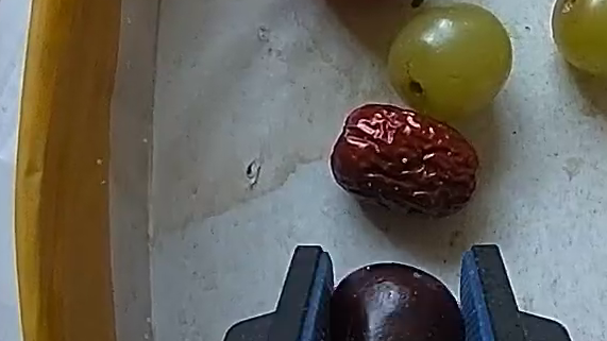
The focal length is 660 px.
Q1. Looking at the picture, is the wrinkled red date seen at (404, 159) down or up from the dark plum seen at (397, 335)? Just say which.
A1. up

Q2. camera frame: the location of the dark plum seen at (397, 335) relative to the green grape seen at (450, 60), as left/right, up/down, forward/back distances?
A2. left: 1.1 cm; down: 4.8 cm; back: 2.2 cm

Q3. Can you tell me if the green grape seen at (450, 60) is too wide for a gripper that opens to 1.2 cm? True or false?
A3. true

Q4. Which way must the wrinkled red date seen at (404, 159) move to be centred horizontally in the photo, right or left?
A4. left

